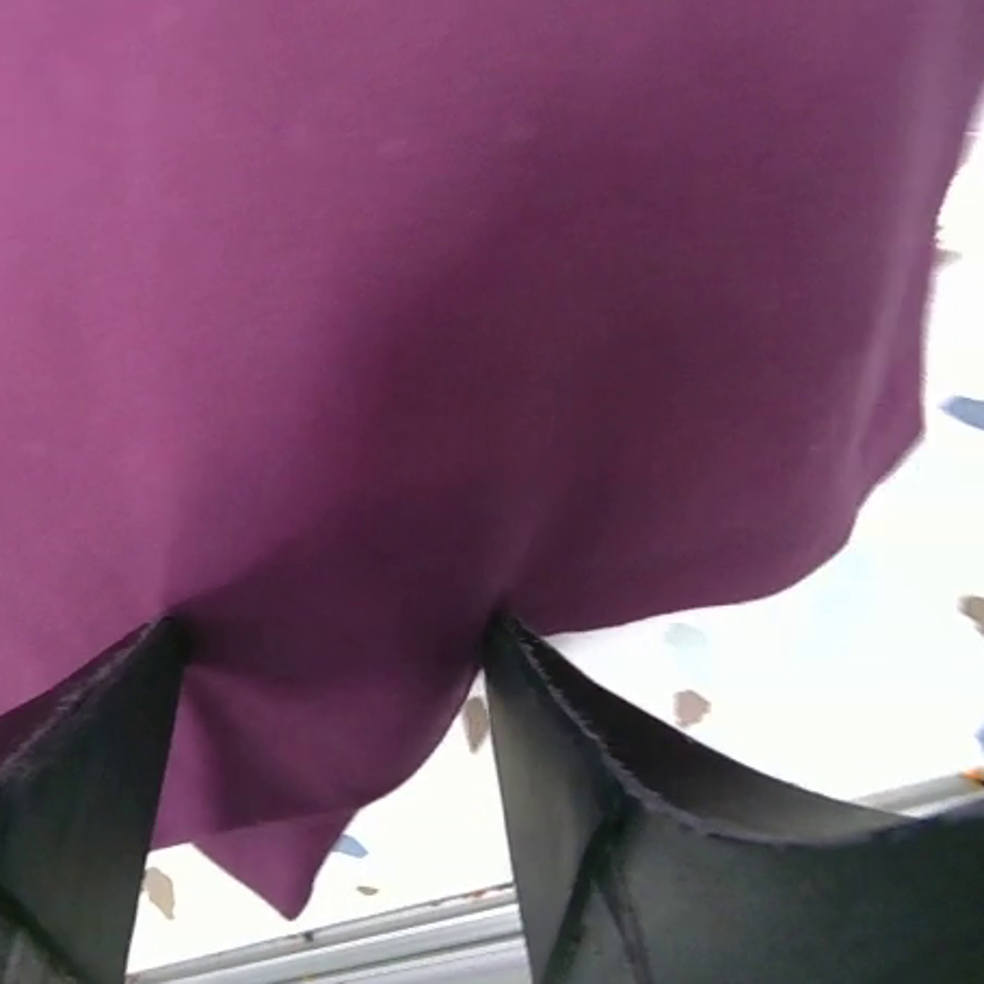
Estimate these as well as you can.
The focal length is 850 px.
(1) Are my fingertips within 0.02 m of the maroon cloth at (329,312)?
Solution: no
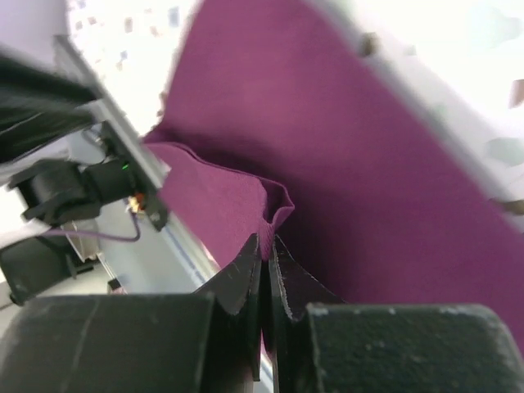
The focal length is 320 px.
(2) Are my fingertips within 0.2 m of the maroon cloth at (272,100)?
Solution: yes
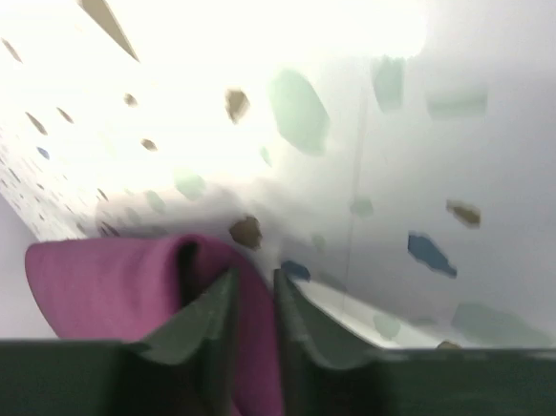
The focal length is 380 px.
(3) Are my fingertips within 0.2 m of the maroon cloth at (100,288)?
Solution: yes
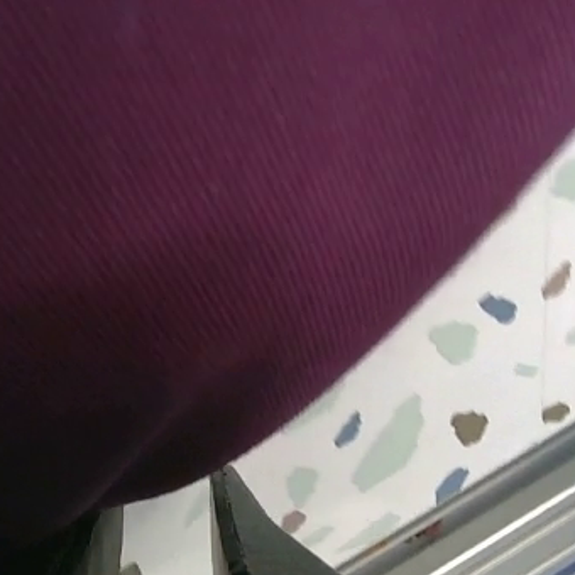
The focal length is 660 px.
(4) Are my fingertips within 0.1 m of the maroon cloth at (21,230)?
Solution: yes
